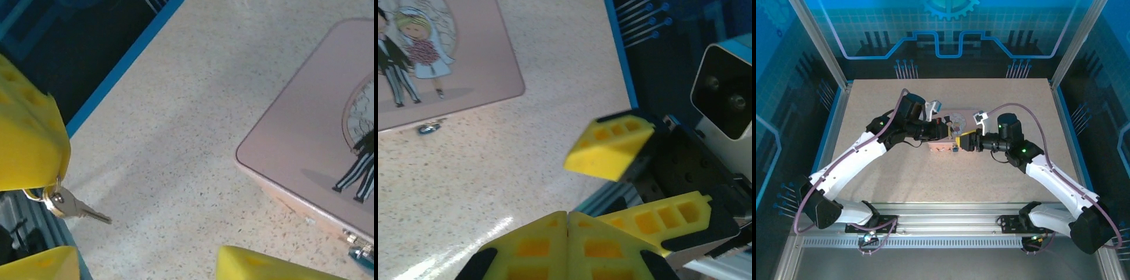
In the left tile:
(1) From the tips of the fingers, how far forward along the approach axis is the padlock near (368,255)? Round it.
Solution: approximately 0.09 meters
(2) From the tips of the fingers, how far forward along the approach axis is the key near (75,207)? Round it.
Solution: approximately 0.02 meters
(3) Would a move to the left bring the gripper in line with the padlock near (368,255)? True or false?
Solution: false
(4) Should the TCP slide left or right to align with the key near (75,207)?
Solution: left
